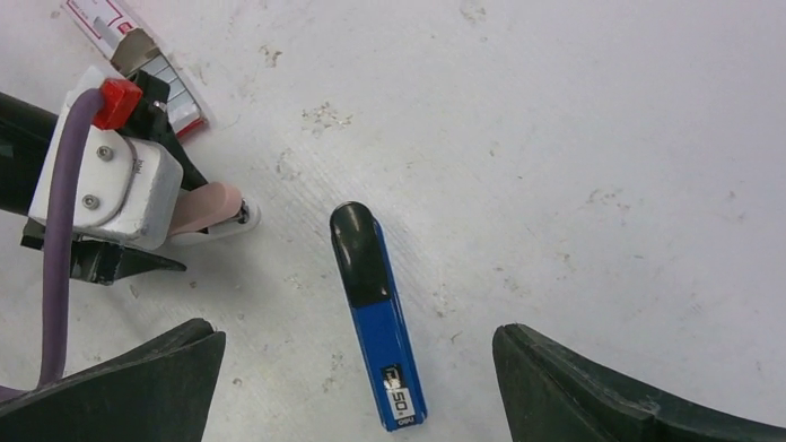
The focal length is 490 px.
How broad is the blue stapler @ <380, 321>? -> Somewhere near 3.0 cm.
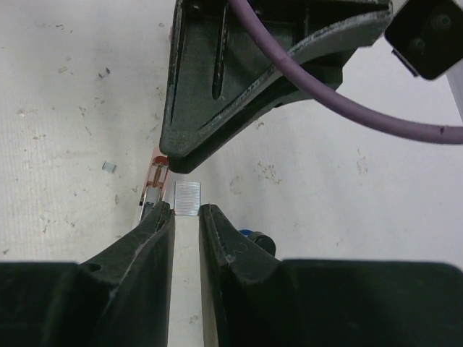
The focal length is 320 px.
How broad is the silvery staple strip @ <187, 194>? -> Somewhere near 1.2 cm.
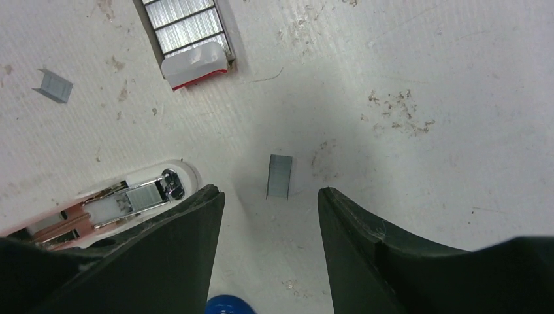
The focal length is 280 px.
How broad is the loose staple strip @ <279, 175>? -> Somewhere near 1.3 cm.
